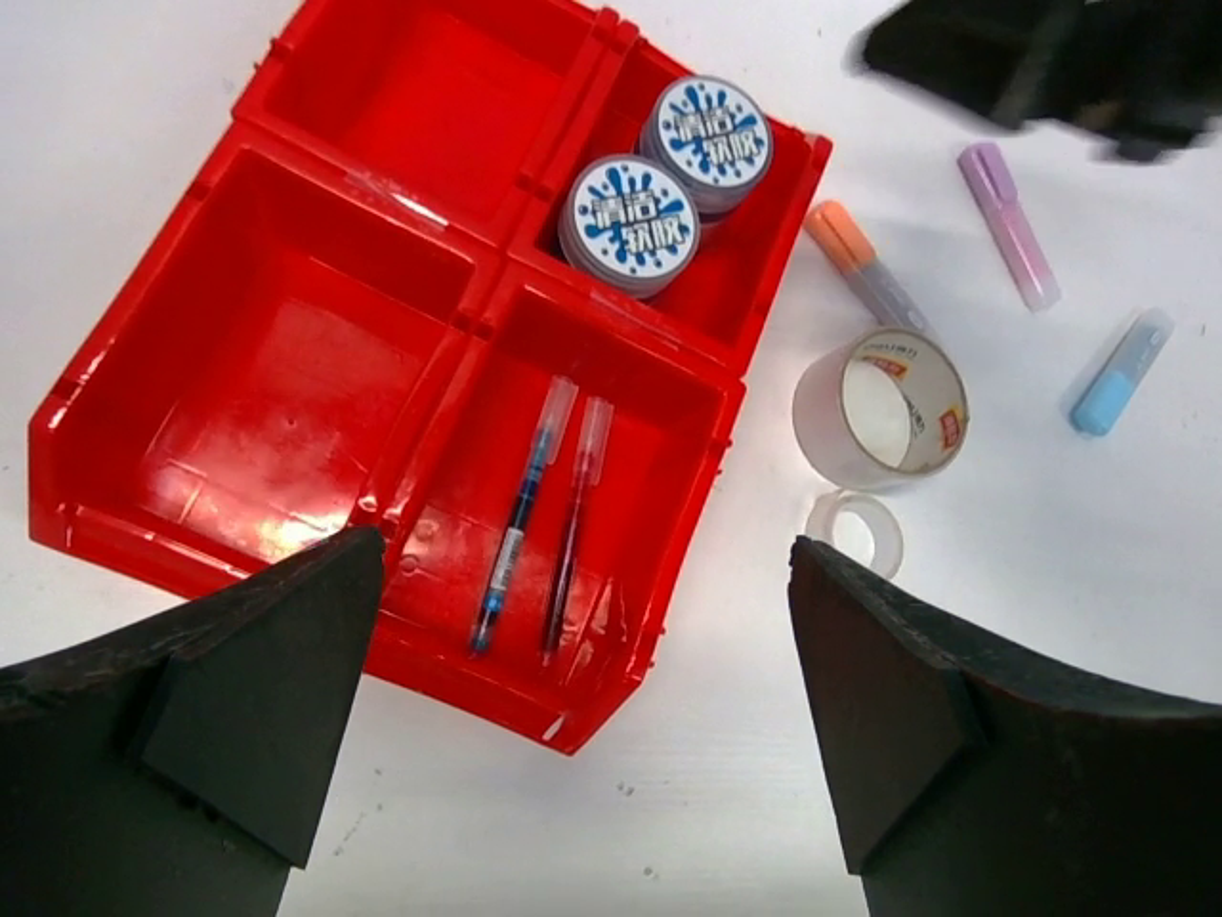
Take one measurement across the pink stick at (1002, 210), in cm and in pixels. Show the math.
True size ~ 11.7 cm
Edges: (973, 146), (1047, 307)
Size in pixels = sqrt((1047 - 973)**2 + (307 - 146)**2) = 177 px
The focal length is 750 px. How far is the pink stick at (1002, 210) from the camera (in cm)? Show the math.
Depth = focal length * true size / size in pixels = 750 * 11.7 / 177 = 49.6 cm
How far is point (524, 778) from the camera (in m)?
0.36
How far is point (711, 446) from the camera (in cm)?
32.6
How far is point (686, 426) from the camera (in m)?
0.36
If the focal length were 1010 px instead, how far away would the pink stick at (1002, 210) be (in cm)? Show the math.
Depth = focal length * true size / size in pixels = 1010 * 11.7 / 177 = 66.8 cm
